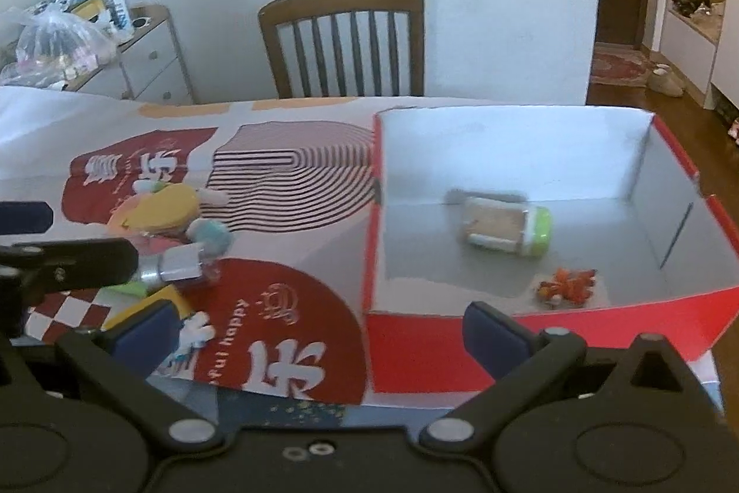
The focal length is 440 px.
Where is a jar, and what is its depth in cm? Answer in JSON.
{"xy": [506, 231], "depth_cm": 34.5}
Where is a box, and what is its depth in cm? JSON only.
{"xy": [685, 313], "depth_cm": 19.5}
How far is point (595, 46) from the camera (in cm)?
233.1
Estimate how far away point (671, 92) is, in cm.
187.7
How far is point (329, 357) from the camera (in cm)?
32.2
